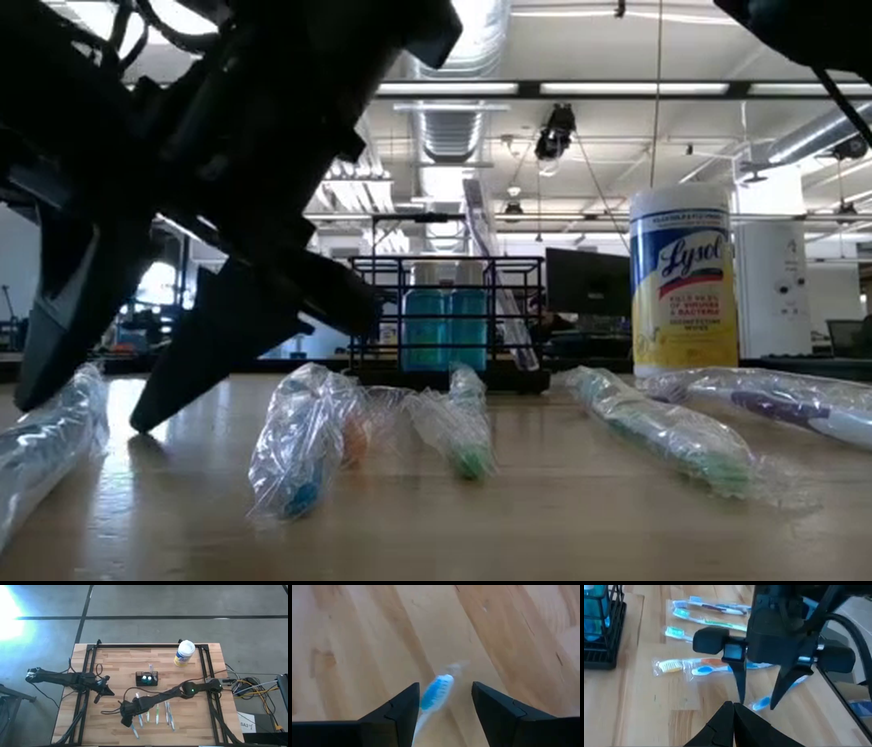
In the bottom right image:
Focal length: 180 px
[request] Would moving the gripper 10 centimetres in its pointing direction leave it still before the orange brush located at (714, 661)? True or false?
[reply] True
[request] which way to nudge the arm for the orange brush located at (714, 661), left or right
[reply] Left
